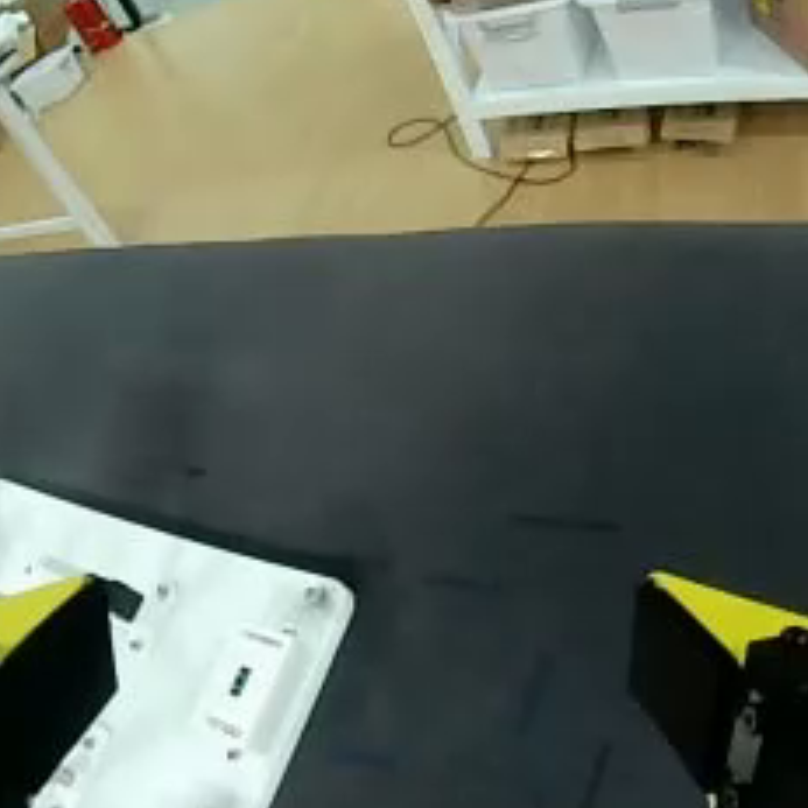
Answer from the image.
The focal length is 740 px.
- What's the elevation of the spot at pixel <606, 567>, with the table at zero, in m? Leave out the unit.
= 0.000
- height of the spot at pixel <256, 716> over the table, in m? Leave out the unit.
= 0.026
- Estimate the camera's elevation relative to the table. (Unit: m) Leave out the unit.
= 0.270
